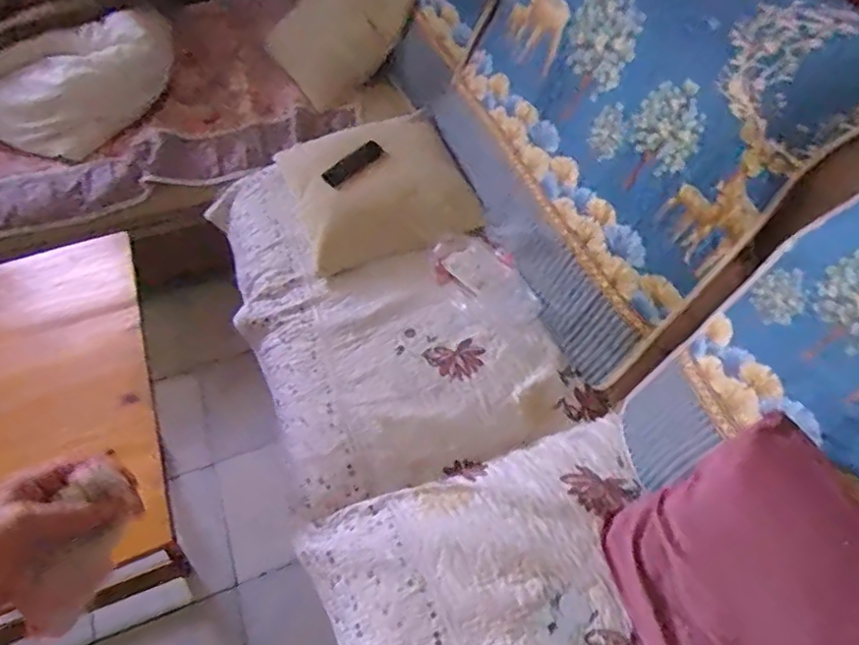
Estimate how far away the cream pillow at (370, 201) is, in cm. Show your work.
Edge pixels: (300, 223), (459, 170)
Physical size: about 37.5 cm
Size in pixels = sqrt((459 - 300)^2 + (223 - 170)^2) = 168 px
Focal length: about 590 px
Depth = focal length * physical size / size in pixels = 590 * 37.5 / 168 = 131.7 cm
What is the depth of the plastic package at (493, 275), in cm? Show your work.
Edge pixels: (437, 244), (538, 320)
Physical size: about 25.8 cm
Size in pixels = sqrt((538 - 437)^2 + (320 - 244)^2) = 126 px
Depth = focal length * physical size / size in pixels = 590 * 25.8 / 126 = 120.8 cm
